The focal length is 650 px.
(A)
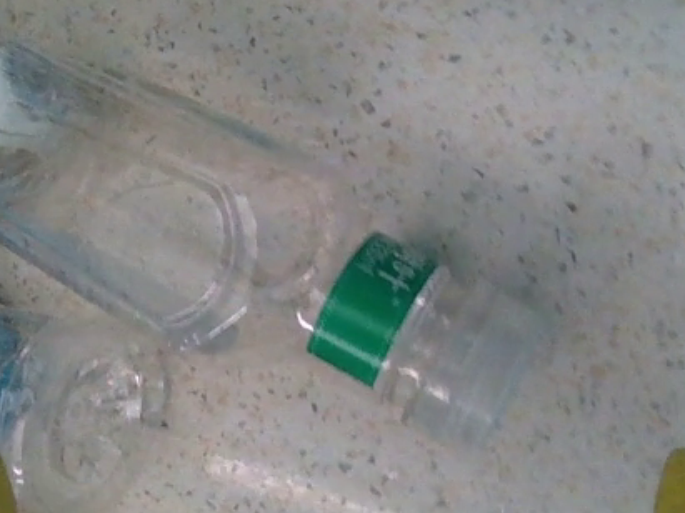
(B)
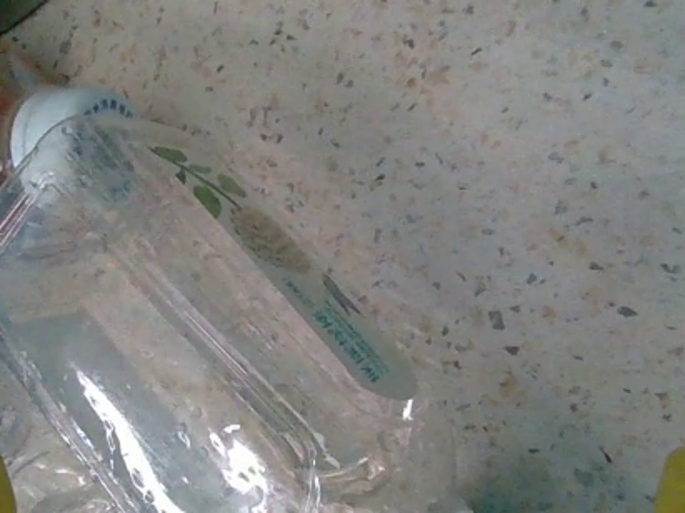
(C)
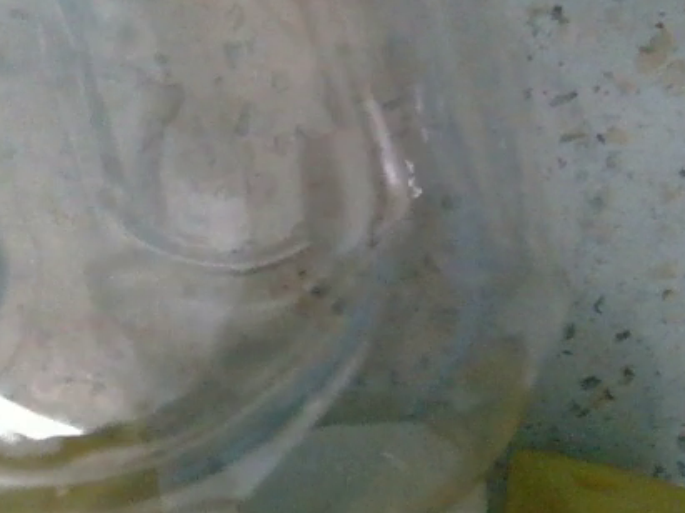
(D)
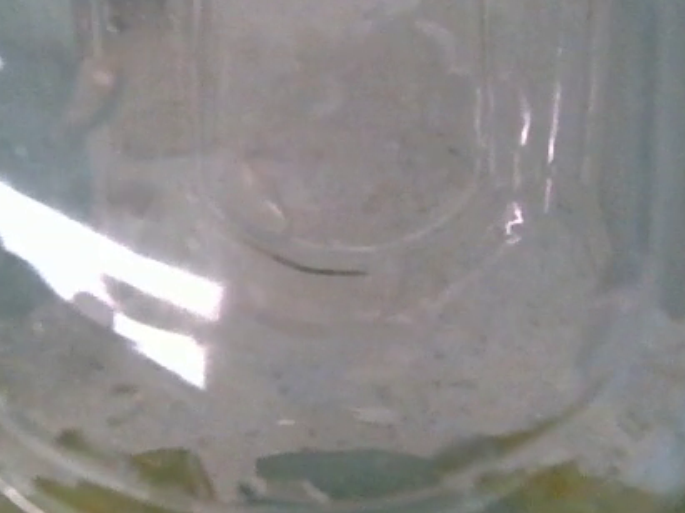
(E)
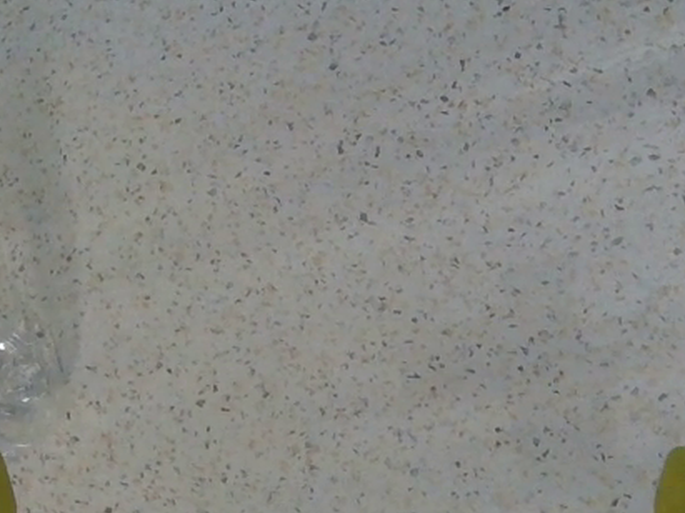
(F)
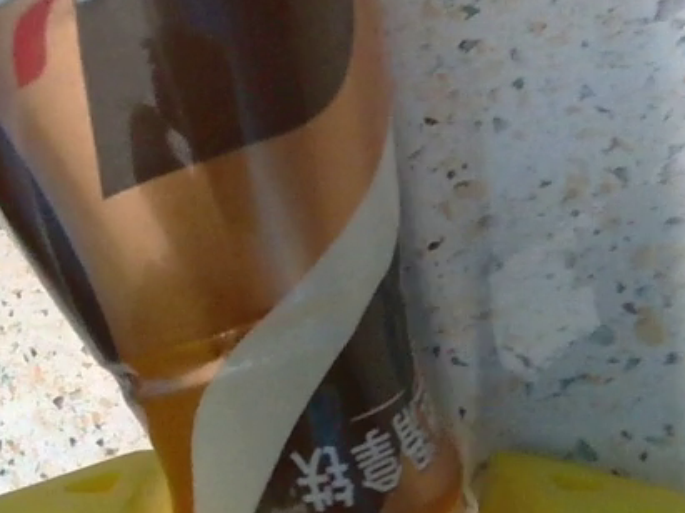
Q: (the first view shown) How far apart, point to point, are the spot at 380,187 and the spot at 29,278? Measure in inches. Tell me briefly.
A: Around 5.8 inches, point to point.
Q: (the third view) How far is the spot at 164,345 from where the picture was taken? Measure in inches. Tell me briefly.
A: 3.7 inches from the camera.
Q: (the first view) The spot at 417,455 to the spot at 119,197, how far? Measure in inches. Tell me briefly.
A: Estimated: 4.6 inches.
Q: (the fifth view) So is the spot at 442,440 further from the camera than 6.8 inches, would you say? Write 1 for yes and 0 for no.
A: 1
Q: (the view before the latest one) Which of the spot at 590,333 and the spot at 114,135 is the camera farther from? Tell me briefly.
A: The spot at 114,135, I'd say.
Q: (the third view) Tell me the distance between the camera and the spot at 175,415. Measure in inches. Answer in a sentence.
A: Its depth is about 3.7 inches.
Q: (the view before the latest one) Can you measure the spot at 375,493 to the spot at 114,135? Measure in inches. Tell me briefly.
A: Approximately 8.0 inches.
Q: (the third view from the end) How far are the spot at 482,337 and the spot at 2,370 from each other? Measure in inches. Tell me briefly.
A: Approximately 5.7 inches.
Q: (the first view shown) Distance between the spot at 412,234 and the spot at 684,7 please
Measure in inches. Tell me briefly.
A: Close to 3.6 inches.
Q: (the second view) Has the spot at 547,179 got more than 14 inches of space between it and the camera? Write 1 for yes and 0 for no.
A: 0
